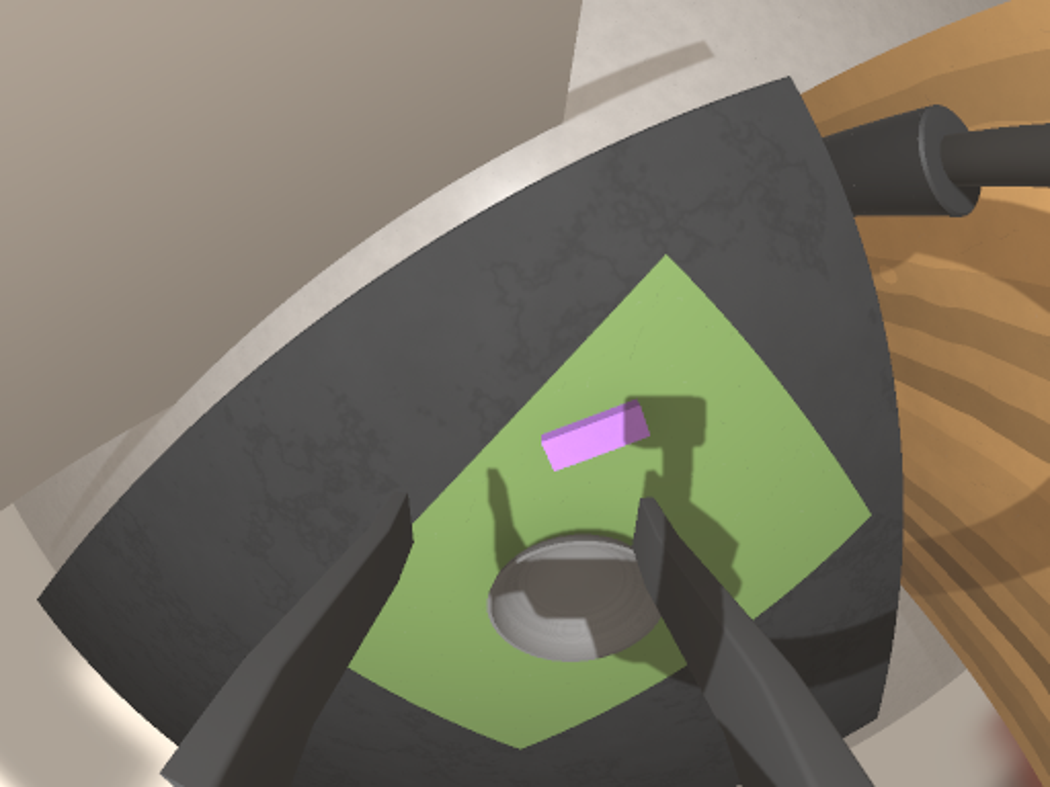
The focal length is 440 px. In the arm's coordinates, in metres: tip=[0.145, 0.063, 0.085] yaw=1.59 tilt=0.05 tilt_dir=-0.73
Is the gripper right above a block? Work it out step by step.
Block: at (595, 435)
Where the gripper would land: (531, 410)
Error right in the image ≈ 0.040 m
Error up in the image ≈ -0.011 m
Image right, in the arm's axes = (cos(yaw), sin(yaw)) = (cos(1.59), sin(1.59)) = (-0.019, 1.000)
Image up, in the arm's axes = (-sin(yaw), cos(yaw)) = (-1.000, -0.019)
Move = error right × image right + error up × image up = 0.040 × (-0.019, 1.000) + (-0.011) × (-1.000, -0.019) = (0.010, 0.040) m
Goal = tip + move = (0.145, 0.063) + (0.010, 0.040) = (0.155, 0.103) m
Distance to move = √(0.010² + 0.040²) = 0.041 m
Lined up (within 0.02 m)? 0.041 ≥ 0.02, so no
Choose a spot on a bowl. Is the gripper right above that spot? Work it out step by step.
Bowl: at (573, 599)
Where the gripper would land: (531, 410)
Error right in the image ≈ 0.037 m
Error up in the image ≈ -0.161 m
Image right, in the arm's axes = (cos(yaw), sin(yaw)) = (cos(1.59), sin(1.59)) = (-0.019, 1.000)
Image up, in the arm's axes = (-sin(yaw), cos(yaw)) = (-1.000, -0.019)
Move = error right × image right + error up × image up = 0.037 × (-0.019, 1.000) + (-0.161) × (-1.000, -0.019) = (0.160, 0.040) m
Goal = tip + move = (0.145, 0.063) + (0.160, 0.040) = (0.305, 0.103) m
Distance to move = √(0.160² + 0.040²) = 0.165 m
Lined up (within 0.02 m)? 0.165 ≥ 0.02, so no
